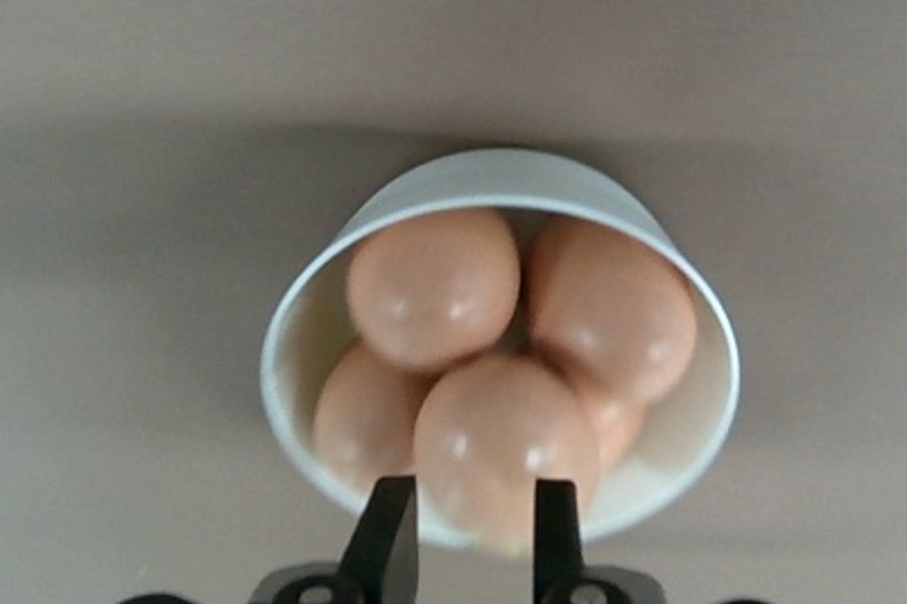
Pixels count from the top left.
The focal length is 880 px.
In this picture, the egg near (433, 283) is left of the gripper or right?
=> Confirmed: left.
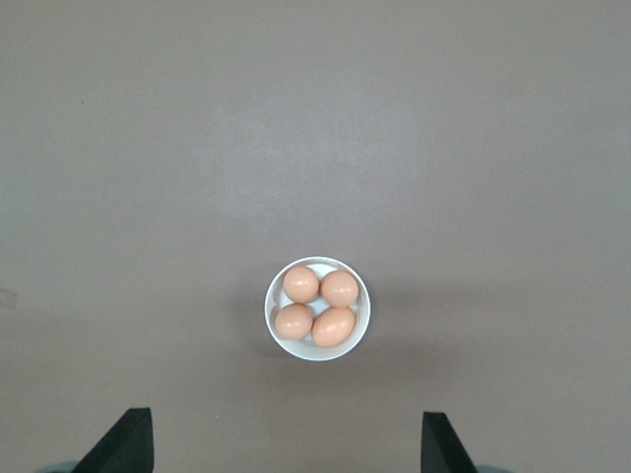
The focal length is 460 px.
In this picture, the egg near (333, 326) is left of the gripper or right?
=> Confirmed: right.
